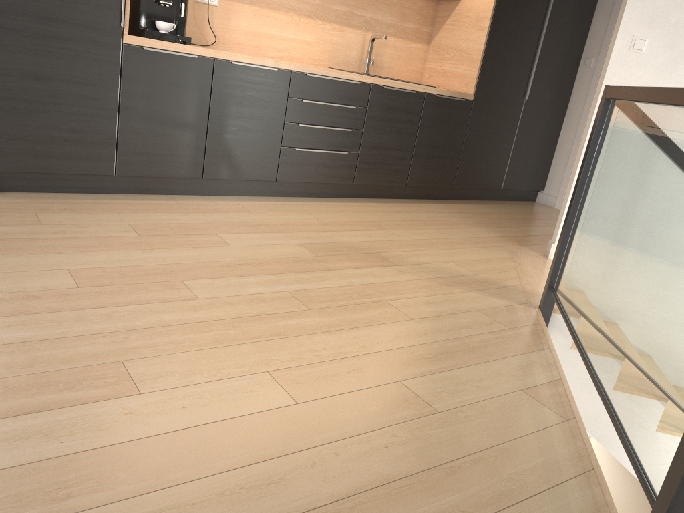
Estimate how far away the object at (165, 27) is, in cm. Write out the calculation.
Endpoints: (154, 24), (175, 28)
Actual size ≈ 11.4 cm
Apparent size = √((175 - 154)² + (28 - 24)²) = 21 px
Focal length ≈ 590 px
Depth = focal length × actual size / apparent size = 590 × 11.4 / 21 = 320.3 cm
